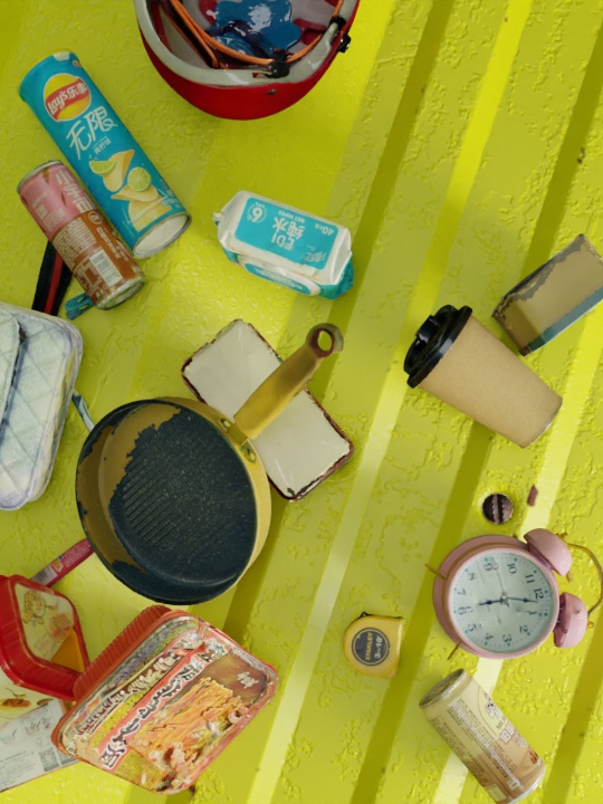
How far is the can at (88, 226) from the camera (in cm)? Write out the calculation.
Opposite edges: (34, 168), (126, 301)
Real size across the view ≈ 15.8 cm
Size in the image = √((126 - 34)² + (301 - 168)²) = 162 px
Focal length ≈ 1020 px
Depth = focal length × real size / size in the image = 1020 × 15.8 / 162 = 99.5 cm
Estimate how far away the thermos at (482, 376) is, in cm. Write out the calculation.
Opposite edges: (415, 333), (558, 411)
Real size across the view ≈ 15.2 cm
Size in the image = √((558 - 415)² + (411 - 333)²) = 163 px
Depth = focal length × real size / size in the image = 1020 × 15.2 / 163 = 95.1 cm
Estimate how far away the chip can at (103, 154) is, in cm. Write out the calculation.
Opposite edges: (37, 62), (169, 245)
Real size across the view ≈ 22.4 cm
Size in the image = √((169 - 37)² + (245 - 62)²) = 226 px
Depth = focal length × real size / size in the image = 1020 × 22.4 / 226 = 101.1 cm
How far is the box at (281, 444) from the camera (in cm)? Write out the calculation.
Opposite edges: (208, 342), (325, 479)
Real size across the view ≈ 17.0 cm
Size in the image = √((325 - 208)² + (479 - 342)²) = 180 px
Depth = focal length × real size / size in the image = 1020 × 17.0 / 180 = 96.3 cm
